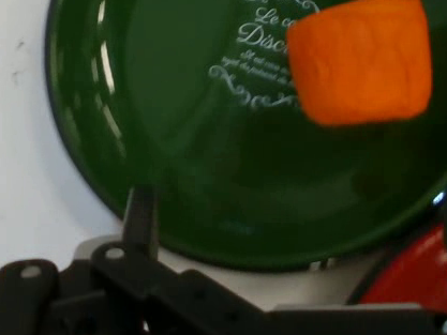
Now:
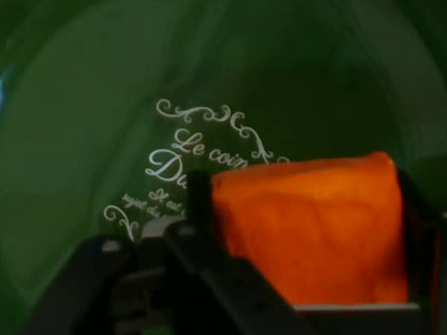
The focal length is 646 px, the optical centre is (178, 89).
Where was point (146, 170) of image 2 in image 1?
[237, 39]
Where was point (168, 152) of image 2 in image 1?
[252, 24]
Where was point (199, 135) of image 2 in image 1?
[274, 10]
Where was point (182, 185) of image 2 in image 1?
[264, 45]
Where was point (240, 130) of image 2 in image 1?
[303, 3]
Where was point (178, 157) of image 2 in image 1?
[260, 27]
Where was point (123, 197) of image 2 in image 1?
[222, 59]
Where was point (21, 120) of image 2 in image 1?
[145, 15]
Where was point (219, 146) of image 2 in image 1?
[288, 15]
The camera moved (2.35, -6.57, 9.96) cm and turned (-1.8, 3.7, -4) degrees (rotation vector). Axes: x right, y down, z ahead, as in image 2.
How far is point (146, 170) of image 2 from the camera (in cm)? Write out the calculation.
Same point in image 1: (237, 39)
Lens distortion: small
Corrected for the turn = (237, 39) rotated by (1.8, -3.7, 4) degrees = (199, 22)
Disparity in y = 22 − 170 = -148 px
Pixels from centre = 22 − 89 = -67 px
Depth = (focal length × move down − pixels from centre × move ahead) ÷ disparity = (646 × (-6.57) − (-67) × 9.96) ÷ (-148) = (-4244.22 − (-667.32)) ÷ (-148) = -3576.9 ÷ (-148) = 24.2 cm
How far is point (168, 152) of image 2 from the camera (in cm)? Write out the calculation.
Same point in image 1: (252, 24)
Lens distortion: small
Corrected for the turn = (252, 24) rotated by (1.8, -3.7, 4) degrees = (215, 8)
Disparity in y = 8 − 152 = -144 px
Pixels from centre = 8 − 89 = -81 px
Depth = (focal length × move down − pixels from centre × move ahead) ÷ disparity = (646 × (-6.57) − (-81) × 9.96) ÷ (-144) = (-4244.22 − (-806.76)) ÷ (-144) = -3437.46 ÷ (-144) = 23.9 cm
